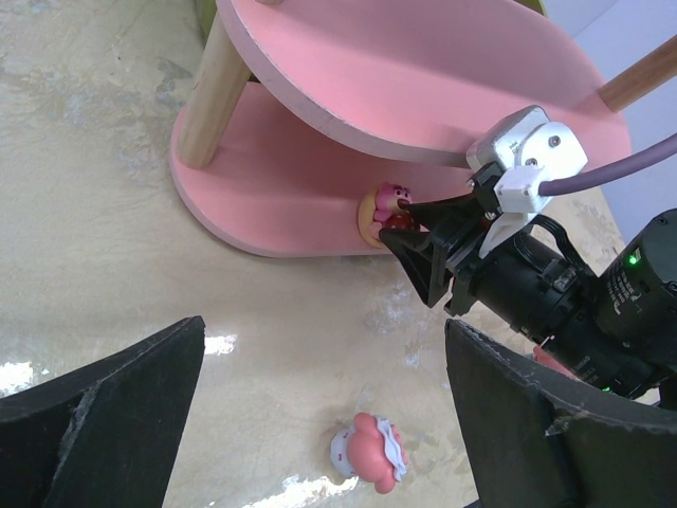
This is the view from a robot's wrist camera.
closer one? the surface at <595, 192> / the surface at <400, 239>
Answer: the surface at <400, 239>
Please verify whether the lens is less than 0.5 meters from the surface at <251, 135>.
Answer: yep
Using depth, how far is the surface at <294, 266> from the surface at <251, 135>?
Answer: approximately 0.126 meters
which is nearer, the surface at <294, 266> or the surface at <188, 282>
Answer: the surface at <188, 282>
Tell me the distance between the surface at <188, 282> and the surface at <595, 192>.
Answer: approximately 0.739 meters
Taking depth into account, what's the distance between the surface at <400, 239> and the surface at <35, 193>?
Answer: approximately 0.273 meters
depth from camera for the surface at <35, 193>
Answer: approximately 0.297 meters
